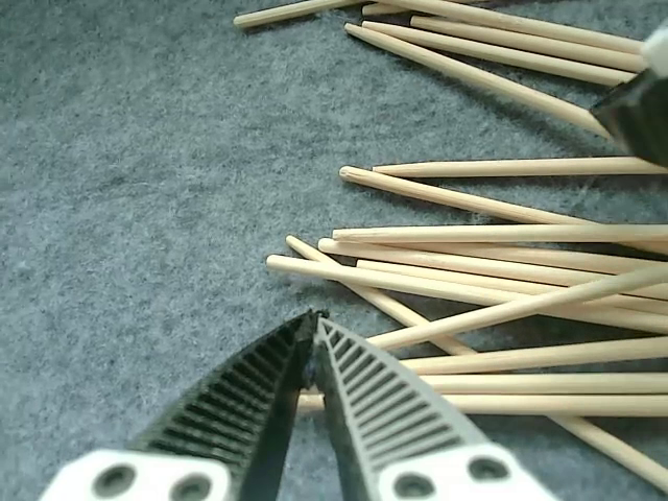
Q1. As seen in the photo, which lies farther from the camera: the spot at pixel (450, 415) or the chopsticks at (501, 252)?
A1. chopsticks at (501, 252)

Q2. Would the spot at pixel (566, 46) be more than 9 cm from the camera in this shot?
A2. Yes.

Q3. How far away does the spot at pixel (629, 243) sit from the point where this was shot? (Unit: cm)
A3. 15.0

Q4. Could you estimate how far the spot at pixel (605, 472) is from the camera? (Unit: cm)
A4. 13.4

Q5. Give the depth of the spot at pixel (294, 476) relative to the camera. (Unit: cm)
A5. 15.8

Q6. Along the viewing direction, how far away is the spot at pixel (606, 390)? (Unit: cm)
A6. 13.5

